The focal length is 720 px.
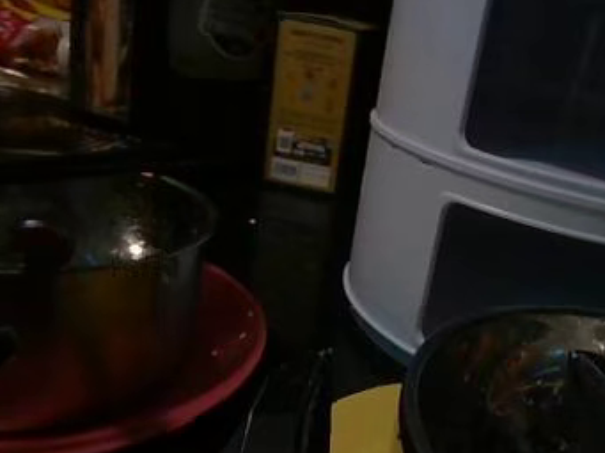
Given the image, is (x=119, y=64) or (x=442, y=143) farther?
(x=119, y=64)

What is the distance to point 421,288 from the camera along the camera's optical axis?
0.338m

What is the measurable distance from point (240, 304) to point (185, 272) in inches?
3.28

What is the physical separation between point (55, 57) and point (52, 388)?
1.640 ft

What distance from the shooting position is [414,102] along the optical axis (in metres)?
0.334

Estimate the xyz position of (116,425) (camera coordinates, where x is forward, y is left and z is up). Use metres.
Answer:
(0.262, 0.066, -0.071)

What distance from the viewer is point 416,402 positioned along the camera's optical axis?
0.587ft

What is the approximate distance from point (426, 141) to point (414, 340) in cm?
9.6

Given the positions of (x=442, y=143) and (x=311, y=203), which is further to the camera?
(x=311, y=203)

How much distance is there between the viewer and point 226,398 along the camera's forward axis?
0.284 metres

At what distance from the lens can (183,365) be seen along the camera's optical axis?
318 millimetres

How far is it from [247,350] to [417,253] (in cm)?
9.1

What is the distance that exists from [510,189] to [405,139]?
0.192ft

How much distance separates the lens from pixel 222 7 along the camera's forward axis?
59.9 centimetres

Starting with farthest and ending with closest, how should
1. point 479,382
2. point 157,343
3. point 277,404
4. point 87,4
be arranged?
point 87,4
point 157,343
point 479,382
point 277,404

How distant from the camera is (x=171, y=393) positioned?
28.9 cm

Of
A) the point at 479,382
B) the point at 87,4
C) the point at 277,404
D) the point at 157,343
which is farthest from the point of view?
the point at 87,4

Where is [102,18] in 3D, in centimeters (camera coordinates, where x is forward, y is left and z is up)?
(57.8, 15.0, 15.8)

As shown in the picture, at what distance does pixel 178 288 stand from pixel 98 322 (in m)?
0.035

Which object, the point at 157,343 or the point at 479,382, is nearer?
the point at 479,382

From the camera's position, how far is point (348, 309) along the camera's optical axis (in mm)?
424

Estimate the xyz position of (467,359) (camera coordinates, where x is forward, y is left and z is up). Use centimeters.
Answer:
(21.5, -5.1, -4.1)

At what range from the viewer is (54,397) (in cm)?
26.5
